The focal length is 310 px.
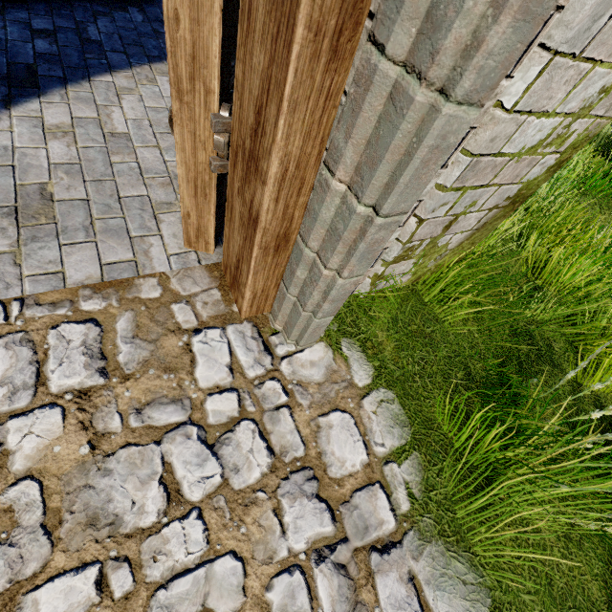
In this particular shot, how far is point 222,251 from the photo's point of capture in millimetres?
2143

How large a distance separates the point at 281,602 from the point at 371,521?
531 mm

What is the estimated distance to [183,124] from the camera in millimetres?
1354

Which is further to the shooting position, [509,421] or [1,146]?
[1,146]

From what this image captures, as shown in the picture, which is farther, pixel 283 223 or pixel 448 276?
pixel 448 276

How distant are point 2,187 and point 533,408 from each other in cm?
386

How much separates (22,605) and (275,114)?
6.33 feet

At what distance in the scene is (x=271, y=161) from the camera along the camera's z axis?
3.42ft

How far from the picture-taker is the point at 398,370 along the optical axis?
2.03 metres

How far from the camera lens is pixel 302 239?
134cm

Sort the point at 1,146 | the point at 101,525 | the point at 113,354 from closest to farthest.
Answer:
1. the point at 101,525
2. the point at 113,354
3. the point at 1,146

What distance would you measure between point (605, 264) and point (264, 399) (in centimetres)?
336

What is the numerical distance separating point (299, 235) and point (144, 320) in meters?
1.07

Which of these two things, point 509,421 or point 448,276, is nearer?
point 509,421

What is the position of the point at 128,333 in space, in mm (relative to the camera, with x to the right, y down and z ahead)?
(-990, 152, 1708)

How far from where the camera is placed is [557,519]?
1.71 m

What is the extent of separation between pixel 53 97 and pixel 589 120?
3650mm

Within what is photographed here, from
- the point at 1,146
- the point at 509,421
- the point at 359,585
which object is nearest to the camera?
the point at 359,585

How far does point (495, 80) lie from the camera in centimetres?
71

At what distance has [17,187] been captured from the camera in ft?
6.45

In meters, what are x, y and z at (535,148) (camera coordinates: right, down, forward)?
(1.11, -0.76, 1.48)

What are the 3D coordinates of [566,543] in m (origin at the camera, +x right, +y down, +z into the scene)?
(1.52, 1.39, 1.79)

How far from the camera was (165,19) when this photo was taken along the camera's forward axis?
41.7 inches
